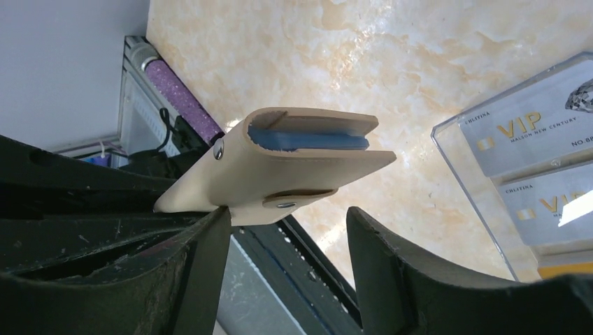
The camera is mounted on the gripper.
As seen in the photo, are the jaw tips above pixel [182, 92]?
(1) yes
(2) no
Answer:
(2) no
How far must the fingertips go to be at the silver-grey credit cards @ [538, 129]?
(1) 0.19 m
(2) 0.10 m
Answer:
(1) 0.19 m
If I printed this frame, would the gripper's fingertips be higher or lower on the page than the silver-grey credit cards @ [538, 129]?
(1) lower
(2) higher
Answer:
(1) lower
